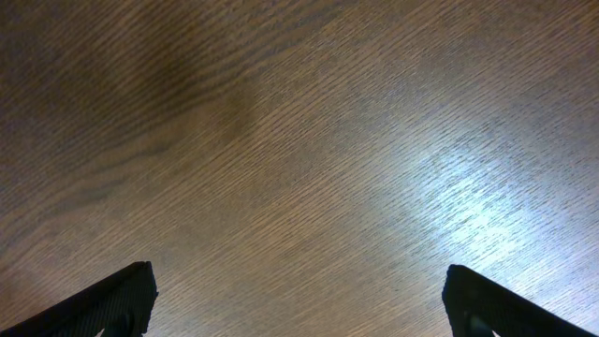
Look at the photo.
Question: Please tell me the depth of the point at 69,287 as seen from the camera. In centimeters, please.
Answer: roughly 20.6 cm

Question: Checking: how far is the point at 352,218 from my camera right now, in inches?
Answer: roughly 7.8 in

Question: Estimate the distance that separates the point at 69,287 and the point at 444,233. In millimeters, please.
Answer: roughly 257 mm

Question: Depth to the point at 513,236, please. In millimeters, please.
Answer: roughly 204 mm

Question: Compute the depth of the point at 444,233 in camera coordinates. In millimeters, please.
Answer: roughly 202 mm

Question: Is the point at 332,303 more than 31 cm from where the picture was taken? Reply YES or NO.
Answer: NO

